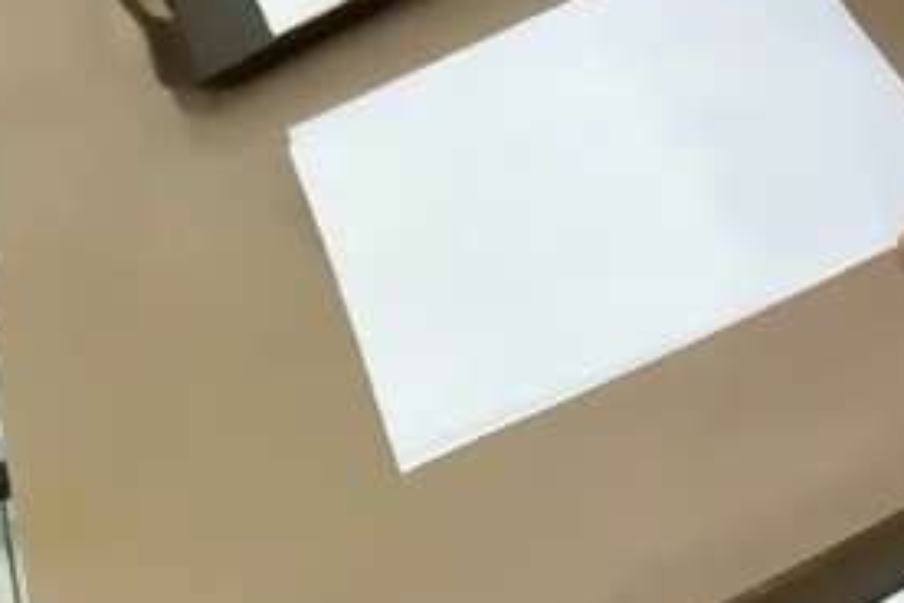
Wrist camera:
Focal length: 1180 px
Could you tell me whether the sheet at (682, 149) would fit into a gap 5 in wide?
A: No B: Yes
A
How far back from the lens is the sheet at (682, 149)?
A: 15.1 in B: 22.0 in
B
